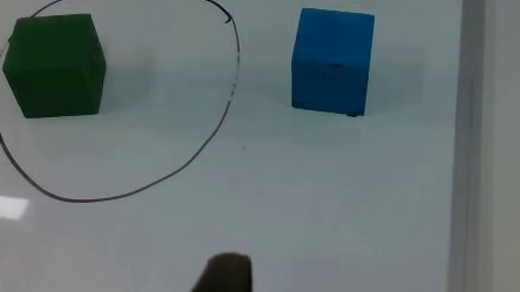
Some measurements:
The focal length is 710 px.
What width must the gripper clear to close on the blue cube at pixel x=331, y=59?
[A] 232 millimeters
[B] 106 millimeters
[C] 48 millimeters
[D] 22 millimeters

[C] 48 millimeters

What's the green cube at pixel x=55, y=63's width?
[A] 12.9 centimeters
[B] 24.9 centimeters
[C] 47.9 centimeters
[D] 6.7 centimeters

[D] 6.7 centimeters

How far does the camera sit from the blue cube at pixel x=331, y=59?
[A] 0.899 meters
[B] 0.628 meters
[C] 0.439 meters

[C] 0.439 meters

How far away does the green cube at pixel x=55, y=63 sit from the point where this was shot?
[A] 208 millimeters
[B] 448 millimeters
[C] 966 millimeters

[B] 448 millimeters

